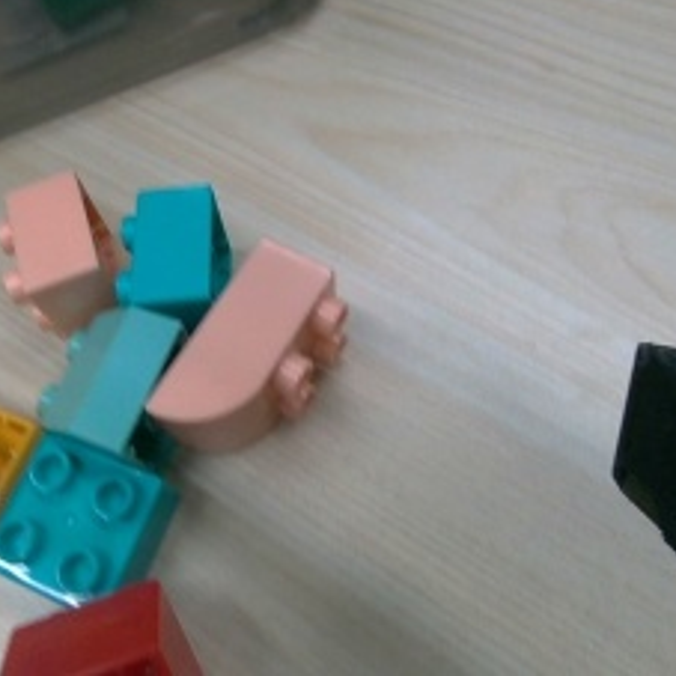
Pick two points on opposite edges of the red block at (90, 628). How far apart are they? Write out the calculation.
Real size ≈ 3.2 cm
Edges: (16, 628), (180, 628)
Size in pixels = 180 - 16 = 164 px
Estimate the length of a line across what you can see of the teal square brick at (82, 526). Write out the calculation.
Real size ≈ 3.4 cm
Edges: (14, 494), (151, 559)
Size in pixels = √((151 - 14)² + (559 - 494)²) = 152 px
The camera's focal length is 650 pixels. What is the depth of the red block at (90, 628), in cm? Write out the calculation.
Distance from the camera = focal length × real size / size in pixels = 650 × 3.2 / 164 = 12.7 cm
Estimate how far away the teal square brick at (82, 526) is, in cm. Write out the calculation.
Distance from the camera = focal length × real size / size in pixels = 650 × 3.4 / 152 = 14.5 cm
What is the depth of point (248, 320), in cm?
14.2
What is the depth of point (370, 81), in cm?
20.7
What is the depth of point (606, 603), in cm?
13.7
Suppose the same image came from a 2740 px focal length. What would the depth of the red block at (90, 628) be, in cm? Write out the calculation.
Distance from the camera = focal length × real size / size in pixels = 2740 × 3.2 / 164 = 53.5 cm
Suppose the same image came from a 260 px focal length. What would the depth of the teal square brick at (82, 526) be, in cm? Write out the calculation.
Distance from the camera = focal length × real size / size in pixels = 260 × 3.4 / 152 = 5.8 cm
